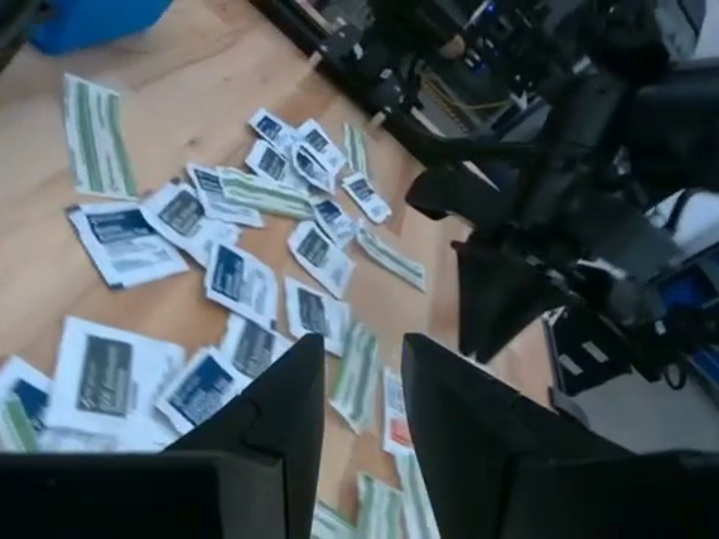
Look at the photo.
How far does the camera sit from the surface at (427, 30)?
58.5cm.
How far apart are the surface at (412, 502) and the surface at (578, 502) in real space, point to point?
26.2cm.
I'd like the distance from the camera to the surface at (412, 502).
28.4cm.
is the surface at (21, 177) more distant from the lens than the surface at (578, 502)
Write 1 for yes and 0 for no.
1
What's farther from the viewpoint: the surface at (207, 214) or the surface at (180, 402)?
The surface at (207, 214).
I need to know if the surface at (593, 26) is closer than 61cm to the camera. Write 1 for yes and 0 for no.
1
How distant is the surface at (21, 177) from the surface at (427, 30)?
49.6cm.
